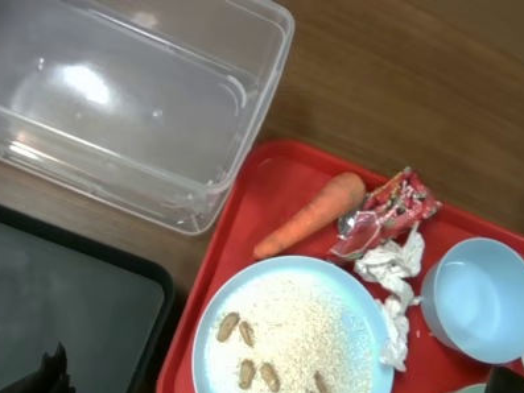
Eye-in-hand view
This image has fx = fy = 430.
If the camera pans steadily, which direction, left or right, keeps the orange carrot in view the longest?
right

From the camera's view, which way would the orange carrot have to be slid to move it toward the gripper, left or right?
left

